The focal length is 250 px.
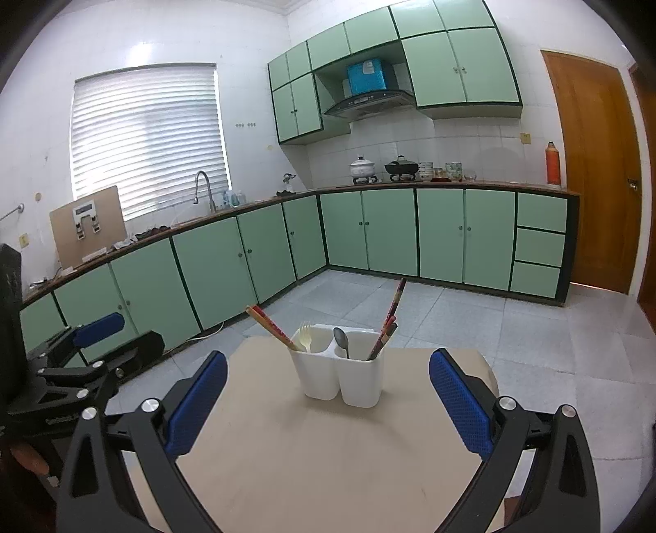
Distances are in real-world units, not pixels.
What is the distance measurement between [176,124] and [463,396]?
96.48 inches

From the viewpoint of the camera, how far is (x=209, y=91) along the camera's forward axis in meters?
1.694

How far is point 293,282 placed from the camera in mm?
2190

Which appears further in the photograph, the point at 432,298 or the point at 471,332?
the point at 432,298

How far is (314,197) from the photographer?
225.5 centimetres

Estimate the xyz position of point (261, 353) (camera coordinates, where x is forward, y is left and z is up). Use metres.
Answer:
(0.581, 0.163, -0.181)

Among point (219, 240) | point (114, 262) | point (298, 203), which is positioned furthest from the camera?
point (298, 203)

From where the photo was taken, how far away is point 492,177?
1.652 meters

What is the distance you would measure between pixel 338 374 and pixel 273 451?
0.169 meters

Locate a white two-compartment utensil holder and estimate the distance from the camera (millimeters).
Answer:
(342, 379), 378 millimeters

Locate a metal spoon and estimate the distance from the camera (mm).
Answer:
(342, 340), 390 mm

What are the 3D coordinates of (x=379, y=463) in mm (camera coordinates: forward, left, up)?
(285, -74, -265)

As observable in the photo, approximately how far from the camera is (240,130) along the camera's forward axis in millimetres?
2060

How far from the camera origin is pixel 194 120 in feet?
5.555

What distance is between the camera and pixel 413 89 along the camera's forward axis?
138.3cm

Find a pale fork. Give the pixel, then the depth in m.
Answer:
(306, 335), 0.432 m

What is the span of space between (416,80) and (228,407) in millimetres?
2104

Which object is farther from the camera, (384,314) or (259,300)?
(259,300)

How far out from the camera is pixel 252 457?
1.029ft

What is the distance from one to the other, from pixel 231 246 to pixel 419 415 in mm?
1593

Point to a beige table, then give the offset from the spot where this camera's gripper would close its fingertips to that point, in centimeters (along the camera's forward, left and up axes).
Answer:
[310,447], offset (20.0, 2.8, -22.6)
